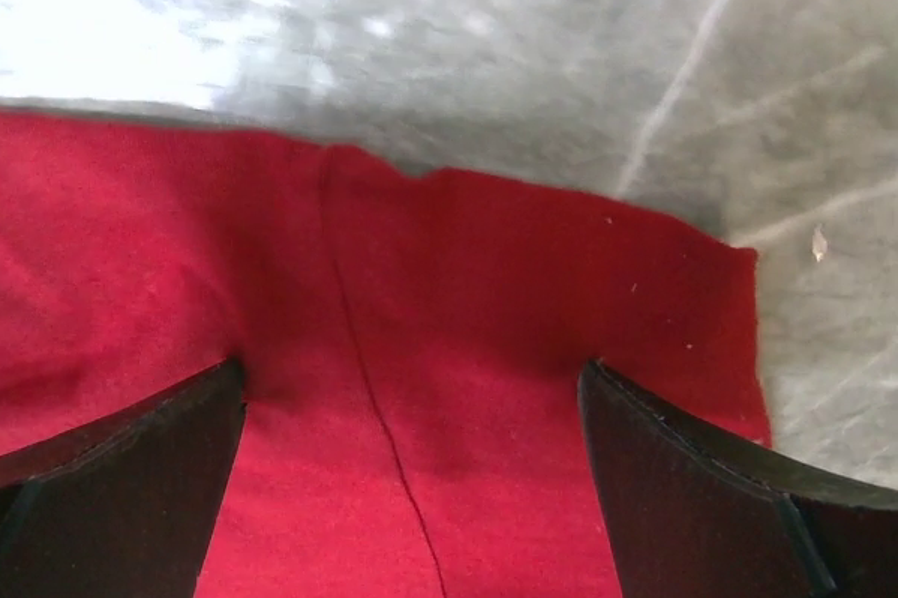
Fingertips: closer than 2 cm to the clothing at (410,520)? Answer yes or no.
no
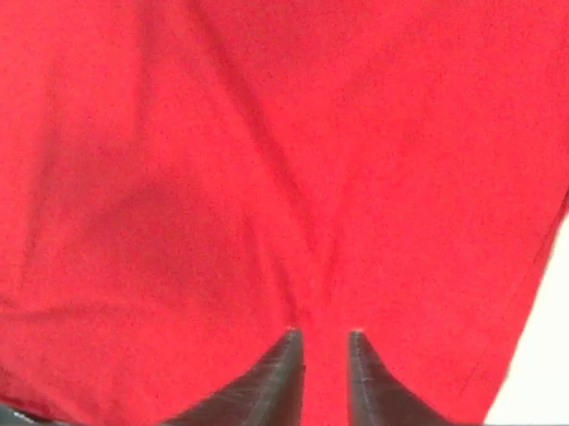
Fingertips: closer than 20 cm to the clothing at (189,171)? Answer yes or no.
no
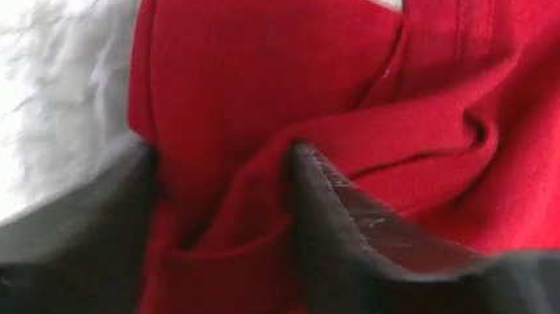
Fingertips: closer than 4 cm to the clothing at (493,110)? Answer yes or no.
no
